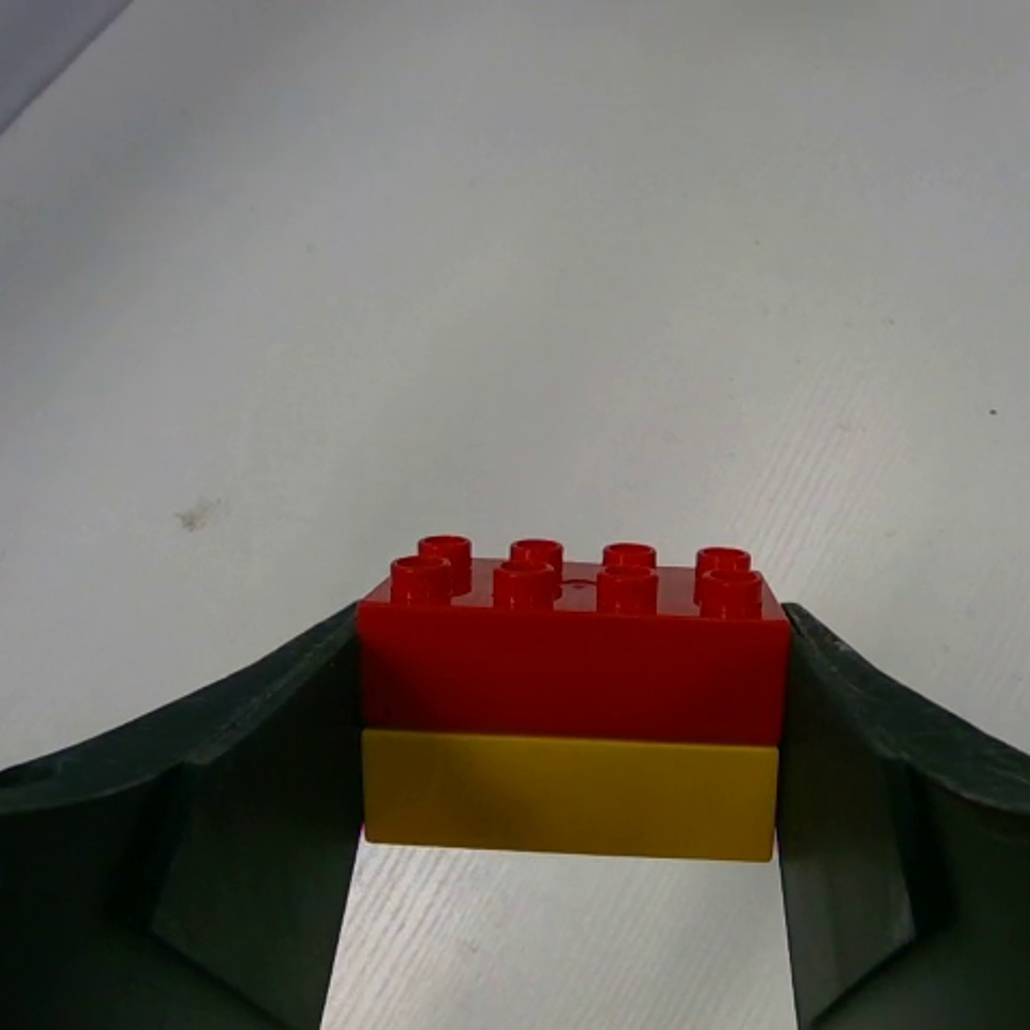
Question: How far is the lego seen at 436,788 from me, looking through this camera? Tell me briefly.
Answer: About 129 mm from the camera.

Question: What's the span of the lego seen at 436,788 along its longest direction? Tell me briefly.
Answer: 63 mm.

